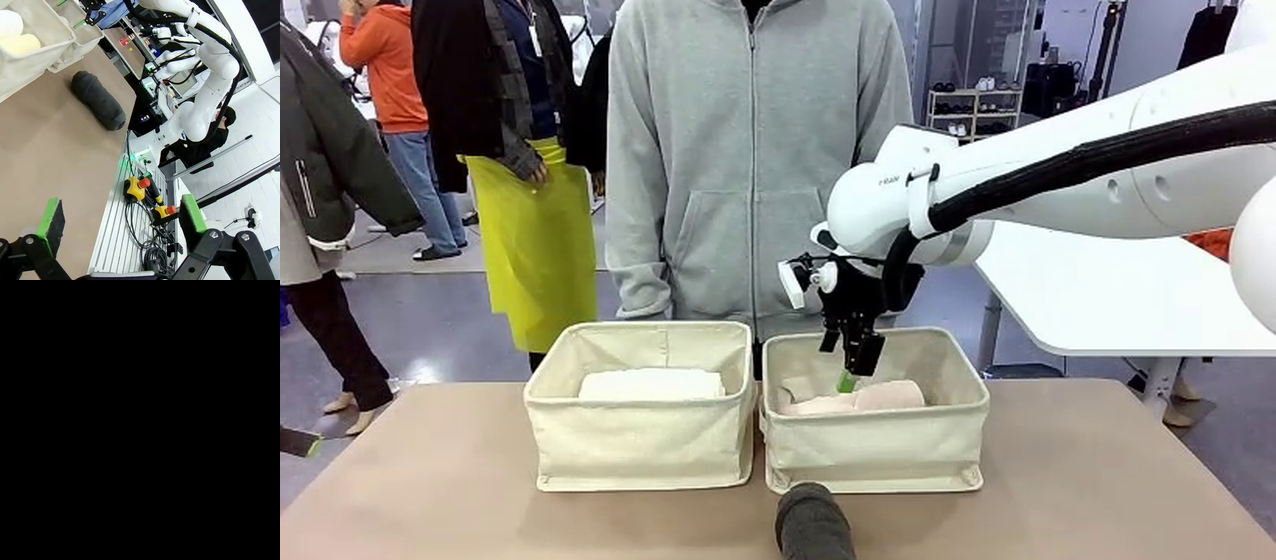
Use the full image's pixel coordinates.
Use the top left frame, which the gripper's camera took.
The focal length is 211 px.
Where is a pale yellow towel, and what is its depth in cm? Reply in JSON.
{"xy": [21, 44], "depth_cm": 37.8}
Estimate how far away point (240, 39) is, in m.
3.249
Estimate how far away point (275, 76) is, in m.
3.273
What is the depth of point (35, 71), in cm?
40.0
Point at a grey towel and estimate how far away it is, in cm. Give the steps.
Location: (98, 101)
Endpoints: (74, 74), (122, 126)
Span in the image = sqrt((122 - 74)**2 + (126 - 74)**2) = 71 px
Actual span ~ 21.6 cm
Distance from the camera = focal length * actual span / span in the image = 211 * 21.6 / 71 = 64.2 cm
